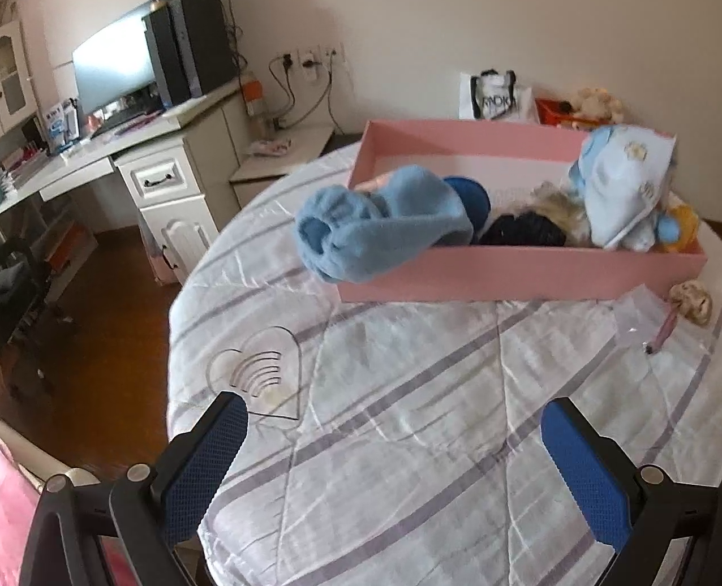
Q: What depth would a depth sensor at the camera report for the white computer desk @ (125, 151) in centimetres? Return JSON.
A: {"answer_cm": 91.7}
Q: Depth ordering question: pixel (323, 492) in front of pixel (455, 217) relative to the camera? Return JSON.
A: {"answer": true}
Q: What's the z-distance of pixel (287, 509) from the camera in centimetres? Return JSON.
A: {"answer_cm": 15.6}
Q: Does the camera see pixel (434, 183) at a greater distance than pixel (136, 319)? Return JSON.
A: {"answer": false}
